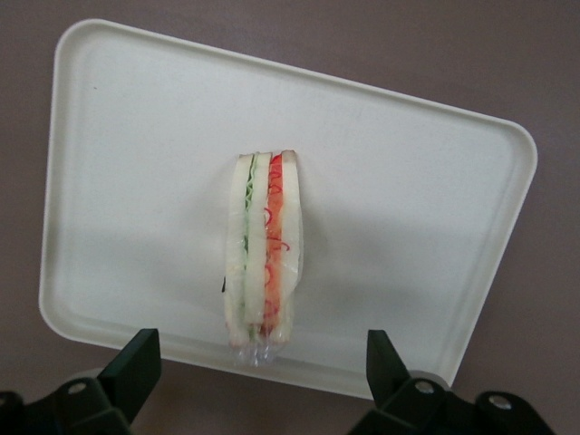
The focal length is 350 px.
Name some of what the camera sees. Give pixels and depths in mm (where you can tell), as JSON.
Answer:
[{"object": "cream tray", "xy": [118, 180], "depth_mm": 290}, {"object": "clear-wrapped sandwich", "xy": [263, 250]}]

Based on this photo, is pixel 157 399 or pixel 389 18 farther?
pixel 157 399

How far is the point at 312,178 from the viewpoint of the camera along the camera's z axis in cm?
28.9

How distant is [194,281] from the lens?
0.310m

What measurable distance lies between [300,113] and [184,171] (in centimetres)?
10.5

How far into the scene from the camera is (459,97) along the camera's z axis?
0.275 metres

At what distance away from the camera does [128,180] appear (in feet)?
0.951

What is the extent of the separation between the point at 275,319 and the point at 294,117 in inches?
6.16

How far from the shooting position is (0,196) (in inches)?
11.57

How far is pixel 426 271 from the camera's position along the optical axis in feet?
1.011

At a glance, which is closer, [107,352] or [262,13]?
[262,13]

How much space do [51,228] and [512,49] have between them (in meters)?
0.400

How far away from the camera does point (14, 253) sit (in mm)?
306

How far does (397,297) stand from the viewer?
314 mm

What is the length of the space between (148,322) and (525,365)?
354 millimetres

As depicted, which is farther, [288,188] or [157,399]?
[157,399]

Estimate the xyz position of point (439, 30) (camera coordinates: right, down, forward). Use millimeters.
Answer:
(111, -145, 264)

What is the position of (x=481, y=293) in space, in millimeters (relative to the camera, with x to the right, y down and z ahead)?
(168, 63, 310)
